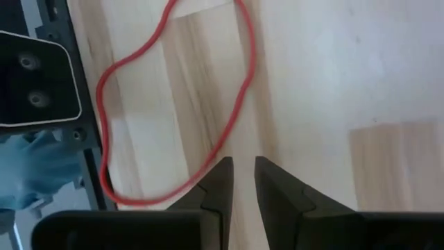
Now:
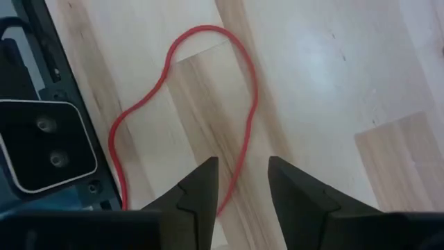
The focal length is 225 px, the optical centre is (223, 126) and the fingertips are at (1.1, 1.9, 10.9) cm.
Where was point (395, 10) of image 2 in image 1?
out of view
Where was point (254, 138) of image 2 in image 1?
[241, 115]
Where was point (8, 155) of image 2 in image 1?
out of view
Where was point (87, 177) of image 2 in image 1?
[68, 122]
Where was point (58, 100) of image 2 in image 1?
[49, 40]
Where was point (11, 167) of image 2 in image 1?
out of view
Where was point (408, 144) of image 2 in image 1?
[406, 150]
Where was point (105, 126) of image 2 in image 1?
[96, 75]
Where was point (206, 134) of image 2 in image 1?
[193, 101]
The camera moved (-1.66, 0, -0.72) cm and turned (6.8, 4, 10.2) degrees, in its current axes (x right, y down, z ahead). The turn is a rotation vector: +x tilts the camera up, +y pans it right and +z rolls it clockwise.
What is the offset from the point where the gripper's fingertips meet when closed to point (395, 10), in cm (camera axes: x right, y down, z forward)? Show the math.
In image 1: out of view, so can't triangulate
Depth ≈ 11.6 cm
Right of the camera = (x - centre x) * depth / focal length = (395 - 223) * 11.6 / 225 = 8.9 cm
Down from the camera = (y - centre y) * depth / focal length = (10 - 126) * 11.6 / 225 = -6.0 cm
Offset = (right, down, depth) - fingertips = (8.9, -6.0, 11.6) - (1.1, 1.9, 10.9) = (7.8, -7.9, 0.7) cm
Between the fingers? no
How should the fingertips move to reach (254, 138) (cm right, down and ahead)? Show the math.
In image 1: (241, 115)
Lens distortion: small
Corrected for the turn = (241, 115) rotated by (-6.8, -4, -10.2) degrees = (225, 140)
Parallax in x = 225 - 254 = -29 px
Pixels from centre = 225 - 223 = 2 px
Depth = (focal length * move right - pixels from centre * move ahead) / parallax = (225 * (-1.66) - 2 * (-0.72)) / (-29) = (-373.5 - (-1.44)) / (-29) = -372.06 / (-29) = 12.8 cm
Right of the camera = (x - centre x) * depth / focal length = (254 - 223) * 12.8 / 225 = 1.8 cm
Down from the camera = (y - centre y) * depth / focal length = (138 - 126) * 12.8 / 225 = 0.7 cm
Offset = (right, down, depth) - fingertips = (1.8, 0.7, 12.8) - (1.1, 1.9, 10.9) = (0.7, -1.2, 1.9) cm
Between the fingers? no
